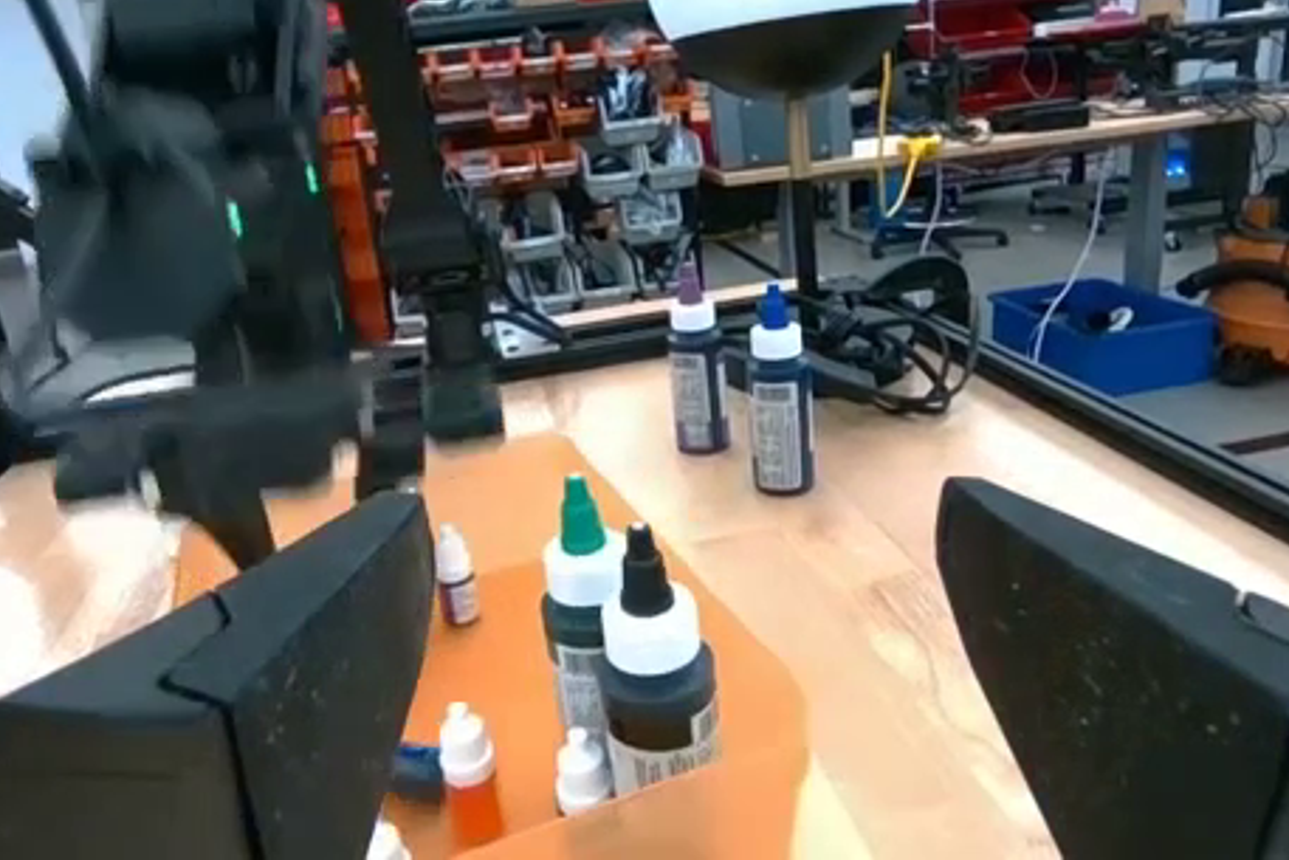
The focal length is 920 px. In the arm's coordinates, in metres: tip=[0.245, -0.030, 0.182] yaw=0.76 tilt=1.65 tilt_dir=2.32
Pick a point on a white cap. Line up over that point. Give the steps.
White cap: at (469, 759)
Going straight down, the gripper lands: below the image
Gap right in the image ≈ -0.073 m
Gap up in the image ≈ 0.151 m
Image right, in the arm's axes = (cos(yaw), sin(yaw)) = (cos(0.76), sin(0.76)) = (0.725, 0.689)
Image up, in the arm's axes = (-sin(yaw), cos(yaw)) = (-0.689, 0.725)
Move = gap right · image right + gap up · image up = -0.073 · (0.725, 0.689) + 0.151 · (-0.689, 0.725) = (-0.157, 0.059) m
Goal = tip + move = (0.245, -0.030) + (-0.157, 0.059) = (0.088, 0.029) m
Length of the move = √((-0.157)² + 0.059²) = 0.168 m
Already lined up (within 0.02 m)? 0.168 ≥ 0.02, so no
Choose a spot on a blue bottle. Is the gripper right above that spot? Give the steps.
Blue bottle: at (777, 339)
Going straight down, the gripper lands: below the image
Gap right in the image ≈ 0.072 m
Gap up in the image ≈ 0.375 m
Image right, in the arm's axes = (cos(yaw), sin(yaw)) = (cos(0.76), sin(0.76)) = (0.725, 0.689)
Image up, in the arm's axes = (-sin(yaw), cos(yaw)) = (-0.689, 0.725)
Move = gap right · image right + gap up · image up = 0.072 · (0.725, 0.689) + 0.375 · (-0.689, 0.725) = (-0.206, 0.321) m
Goal = tip + move = (0.245, -0.030) + (-0.206, 0.321) = (0.039, 0.291) m
Length of the move = √((-0.206)² + 0.321²) = 0.381 m
Lined up (within 0.02 m)? 0.381 ≥ 0.02, so no
